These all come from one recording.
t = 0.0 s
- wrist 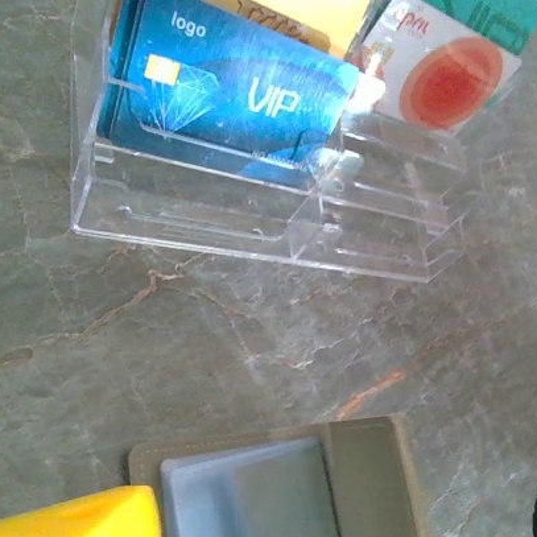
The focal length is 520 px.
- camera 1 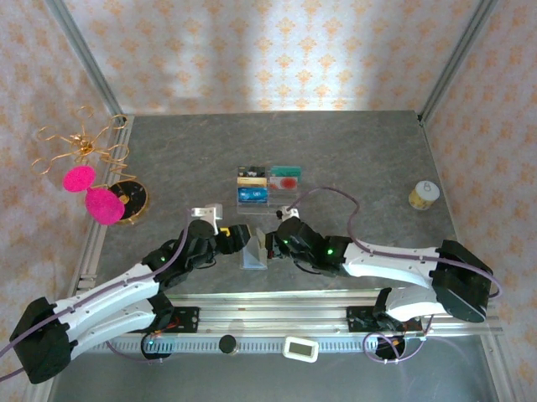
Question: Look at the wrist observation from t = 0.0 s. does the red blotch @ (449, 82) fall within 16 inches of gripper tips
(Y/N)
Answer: Y

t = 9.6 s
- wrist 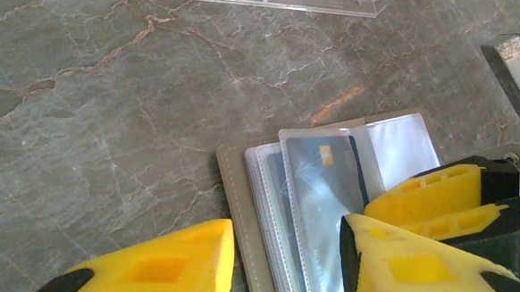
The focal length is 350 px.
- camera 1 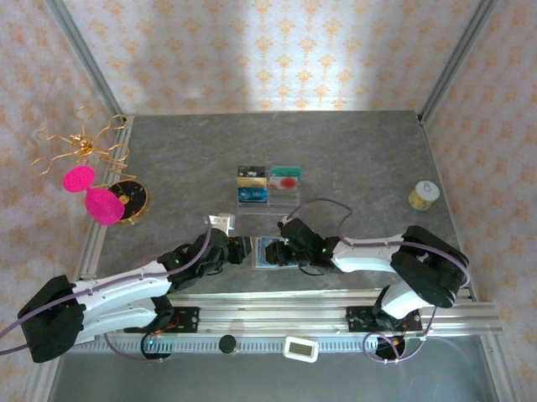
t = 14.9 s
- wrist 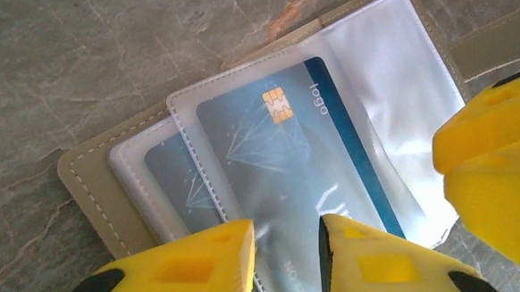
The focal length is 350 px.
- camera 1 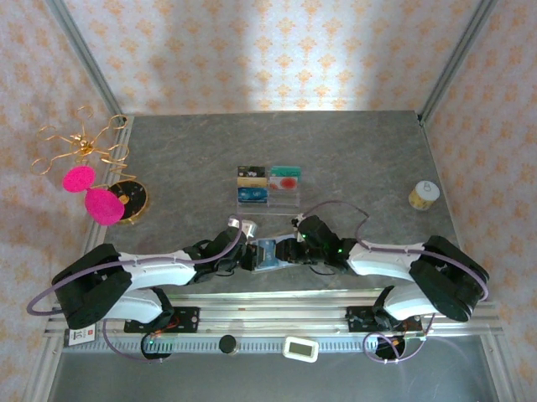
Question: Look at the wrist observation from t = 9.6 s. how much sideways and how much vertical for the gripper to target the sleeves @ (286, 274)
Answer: 0.0 inches right, then 2.7 inches down

